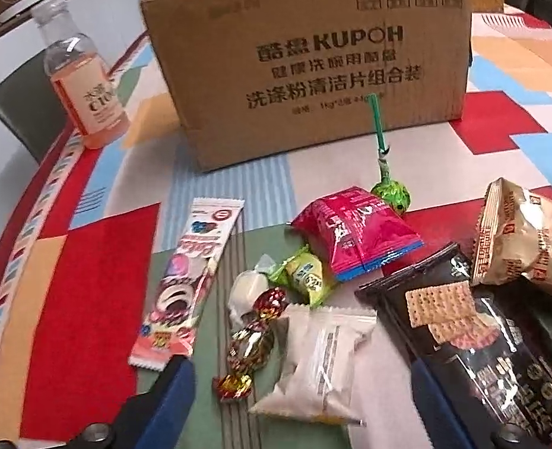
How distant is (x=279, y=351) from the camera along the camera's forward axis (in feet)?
0.59

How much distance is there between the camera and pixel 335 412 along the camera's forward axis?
132 millimetres

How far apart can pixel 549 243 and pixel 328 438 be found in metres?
0.14

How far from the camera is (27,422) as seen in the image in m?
0.17

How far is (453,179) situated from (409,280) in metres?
0.11

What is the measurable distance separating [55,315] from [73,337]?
0.03m

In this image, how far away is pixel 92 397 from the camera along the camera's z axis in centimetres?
18.1

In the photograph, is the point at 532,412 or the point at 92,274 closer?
the point at 532,412

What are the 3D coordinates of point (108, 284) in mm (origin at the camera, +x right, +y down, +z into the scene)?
(-122, 40, 241)

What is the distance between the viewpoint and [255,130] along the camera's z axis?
275 mm

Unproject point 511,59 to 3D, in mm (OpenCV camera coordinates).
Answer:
(305, -232, 377)

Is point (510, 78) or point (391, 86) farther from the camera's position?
point (510, 78)

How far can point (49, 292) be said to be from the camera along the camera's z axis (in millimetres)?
248

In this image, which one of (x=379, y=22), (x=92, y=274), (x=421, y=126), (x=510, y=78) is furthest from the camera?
(x=510, y=78)

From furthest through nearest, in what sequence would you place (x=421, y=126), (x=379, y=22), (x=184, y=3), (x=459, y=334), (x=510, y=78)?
1. (x=510, y=78)
2. (x=421, y=126)
3. (x=379, y=22)
4. (x=184, y=3)
5. (x=459, y=334)

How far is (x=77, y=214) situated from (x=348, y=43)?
277mm

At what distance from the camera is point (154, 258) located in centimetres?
24.8

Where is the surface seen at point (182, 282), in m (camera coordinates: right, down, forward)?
(-0.056, 0.034, 0.212)

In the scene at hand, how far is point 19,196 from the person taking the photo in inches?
36.32

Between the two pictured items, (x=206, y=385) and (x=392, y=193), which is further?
(x=392, y=193)

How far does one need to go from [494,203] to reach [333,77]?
0.471 feet

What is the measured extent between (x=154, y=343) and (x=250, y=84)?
18.2 centimetres

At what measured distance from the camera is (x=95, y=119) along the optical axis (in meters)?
0.38
